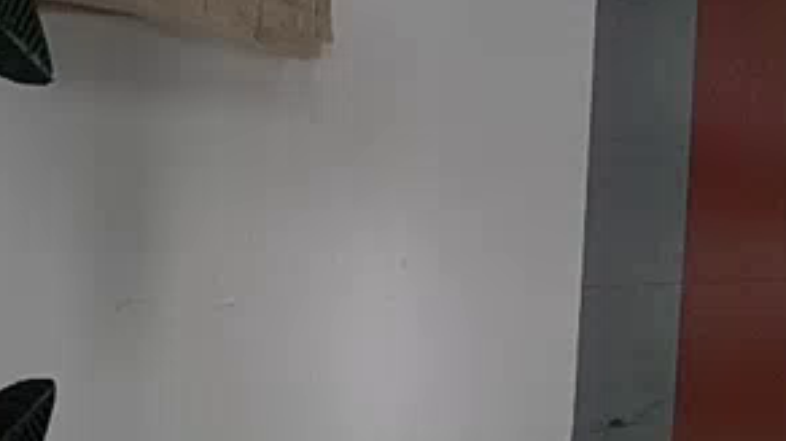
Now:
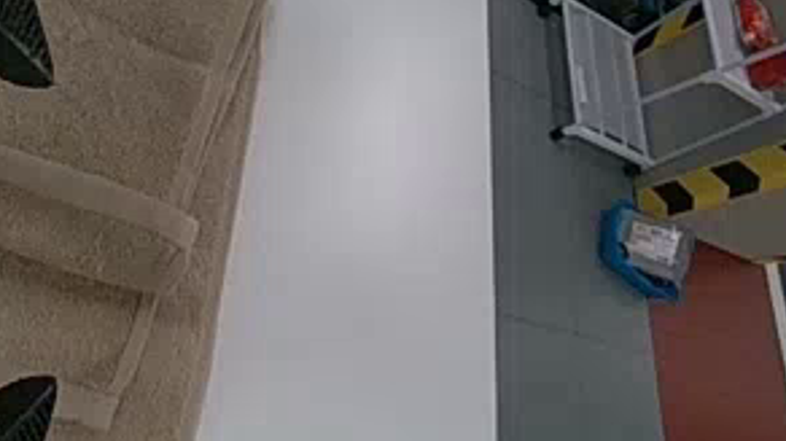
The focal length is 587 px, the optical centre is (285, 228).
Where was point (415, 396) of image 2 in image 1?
out of view
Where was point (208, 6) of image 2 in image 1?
out of view
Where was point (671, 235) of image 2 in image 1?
out of view
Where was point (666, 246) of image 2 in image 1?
out of view
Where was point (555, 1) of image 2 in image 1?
out of view
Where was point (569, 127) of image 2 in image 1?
out of view
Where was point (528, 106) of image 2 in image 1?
out of view
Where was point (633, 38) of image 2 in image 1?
out of view
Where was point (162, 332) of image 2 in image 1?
out of view
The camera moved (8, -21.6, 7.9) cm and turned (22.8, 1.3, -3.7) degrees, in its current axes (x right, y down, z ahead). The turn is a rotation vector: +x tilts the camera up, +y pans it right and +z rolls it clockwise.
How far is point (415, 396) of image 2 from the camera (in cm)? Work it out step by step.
In image 1: out of view, so can't triangulate
Depth by eye: about 37.9 cm
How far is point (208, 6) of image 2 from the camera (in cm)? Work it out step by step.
In image 1: out of view, so can't triangulate
Depth by eye: about 37.6 cm
